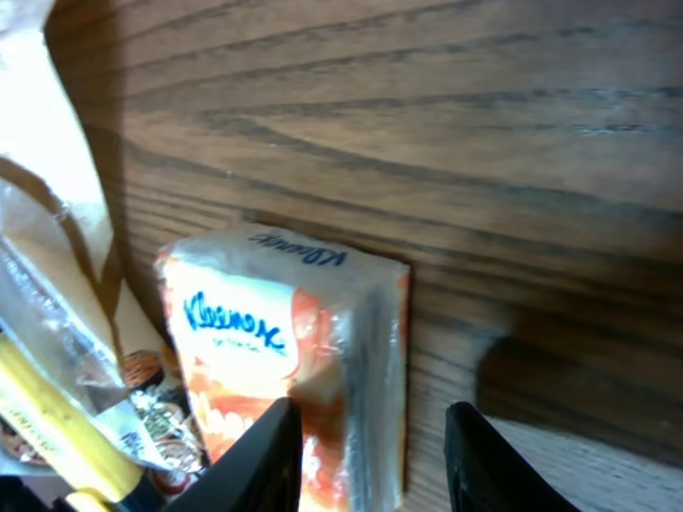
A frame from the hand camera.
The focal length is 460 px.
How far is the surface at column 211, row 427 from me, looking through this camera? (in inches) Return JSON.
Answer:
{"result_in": 4.8}
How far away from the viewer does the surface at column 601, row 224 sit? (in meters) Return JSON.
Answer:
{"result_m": 0.070}
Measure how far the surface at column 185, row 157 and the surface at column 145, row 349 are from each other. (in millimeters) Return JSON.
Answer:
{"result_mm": 73}
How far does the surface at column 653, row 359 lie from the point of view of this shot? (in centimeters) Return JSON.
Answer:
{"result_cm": 7.2}
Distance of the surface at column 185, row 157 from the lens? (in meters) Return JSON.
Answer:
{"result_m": 0.129}
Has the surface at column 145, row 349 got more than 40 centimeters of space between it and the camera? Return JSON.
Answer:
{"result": false}
